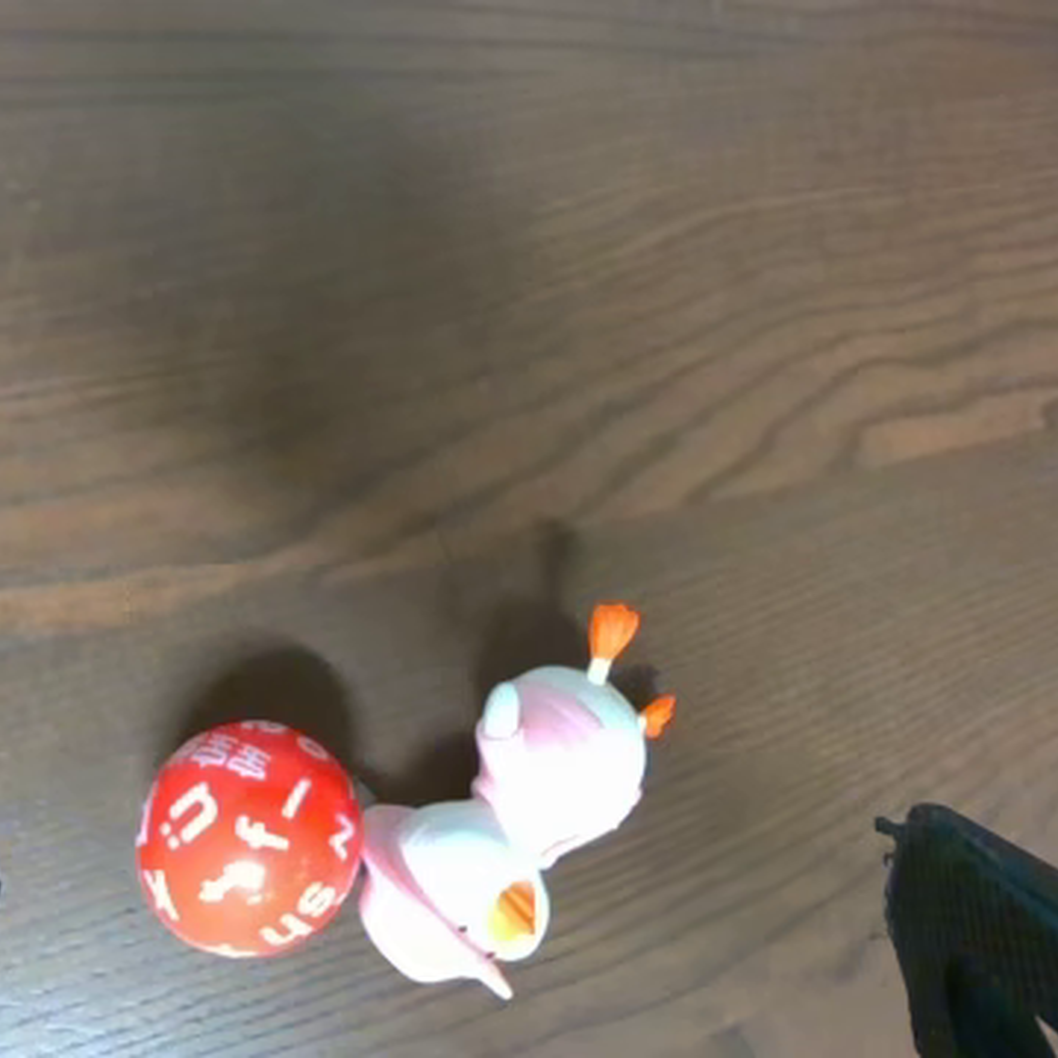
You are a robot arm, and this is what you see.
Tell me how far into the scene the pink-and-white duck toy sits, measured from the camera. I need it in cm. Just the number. 27.6
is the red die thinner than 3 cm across no
